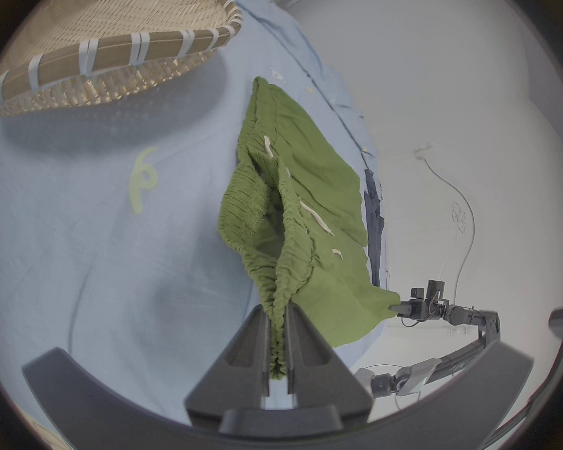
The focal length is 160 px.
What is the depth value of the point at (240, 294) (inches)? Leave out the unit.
6
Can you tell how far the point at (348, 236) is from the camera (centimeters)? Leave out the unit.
35
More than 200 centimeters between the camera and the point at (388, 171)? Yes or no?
no
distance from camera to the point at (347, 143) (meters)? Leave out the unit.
0.60
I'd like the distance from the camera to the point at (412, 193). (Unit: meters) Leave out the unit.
0.98
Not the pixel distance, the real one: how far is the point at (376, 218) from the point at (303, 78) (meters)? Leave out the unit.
0.65
